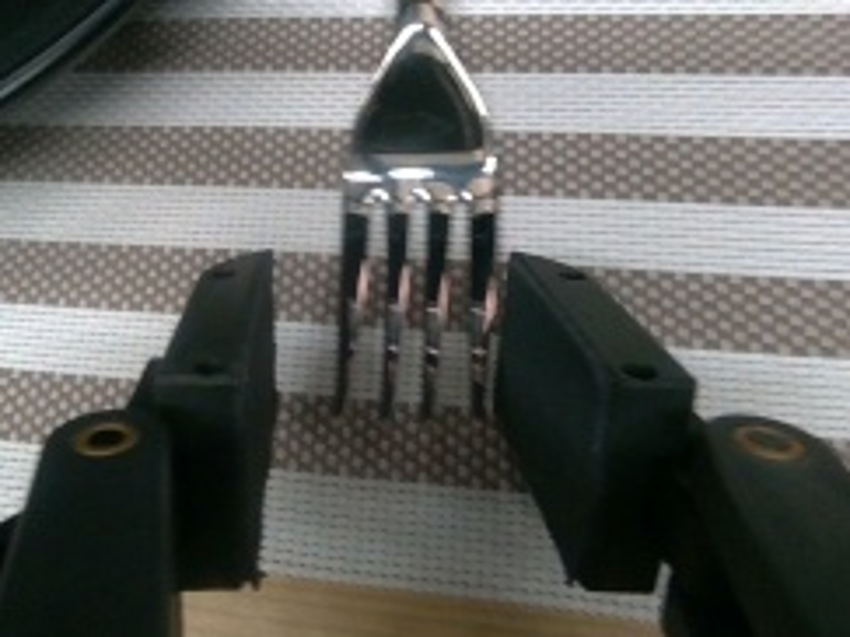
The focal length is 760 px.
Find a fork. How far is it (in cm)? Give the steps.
Position in the image: (421, 159)
Edges: (356, 139), (492, 144)
Size in pixels = sqrt((492 - 356)**2 + (144 - 139)**2) = 136 px
Physical size ~ 2.1 cm
Distance = focal length * physical size / size in pixels = 760 * 2.1 / 136 = 11.7 cm
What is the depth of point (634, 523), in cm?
7.3
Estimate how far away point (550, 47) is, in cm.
12.8
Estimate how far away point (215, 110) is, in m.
0.135
